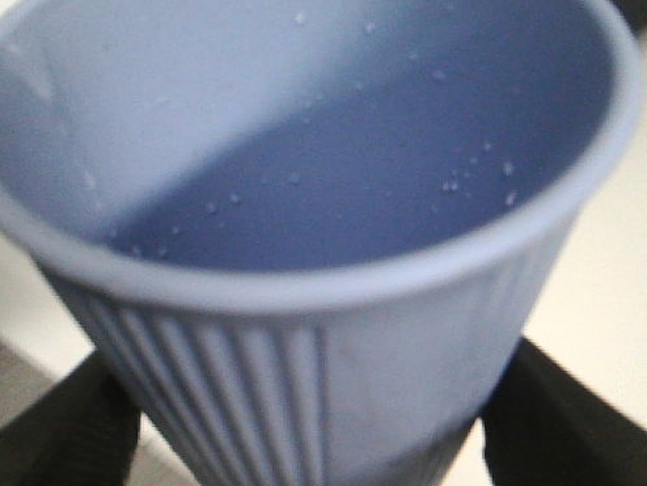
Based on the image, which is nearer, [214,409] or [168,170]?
[214,409]

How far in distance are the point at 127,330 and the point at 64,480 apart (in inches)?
0.88

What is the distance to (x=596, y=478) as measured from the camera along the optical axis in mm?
73

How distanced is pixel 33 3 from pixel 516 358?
0.09 m

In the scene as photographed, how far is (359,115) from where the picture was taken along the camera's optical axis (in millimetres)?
126

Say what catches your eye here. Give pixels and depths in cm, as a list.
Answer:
- pale blue ribbed cup [300,195]: 13.8 cm

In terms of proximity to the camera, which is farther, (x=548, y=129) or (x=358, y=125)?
(x=358, y=125)

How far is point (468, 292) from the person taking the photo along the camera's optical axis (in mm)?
61

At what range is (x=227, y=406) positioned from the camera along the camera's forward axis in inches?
2.95

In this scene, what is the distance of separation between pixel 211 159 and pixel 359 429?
0.214 feet

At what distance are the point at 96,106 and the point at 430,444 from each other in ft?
0.23

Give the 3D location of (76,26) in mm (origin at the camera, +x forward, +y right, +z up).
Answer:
(94, -37, 32)

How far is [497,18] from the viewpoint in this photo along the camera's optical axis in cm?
9.7

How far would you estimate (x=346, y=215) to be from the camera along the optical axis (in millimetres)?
140

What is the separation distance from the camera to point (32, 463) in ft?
0.25

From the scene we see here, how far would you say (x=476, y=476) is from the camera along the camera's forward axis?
82 millimetres

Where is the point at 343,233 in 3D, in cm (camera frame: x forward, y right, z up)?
(14.3, 0.5, 0.2)

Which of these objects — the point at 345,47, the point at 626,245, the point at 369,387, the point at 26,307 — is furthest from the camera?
the point at 26,307
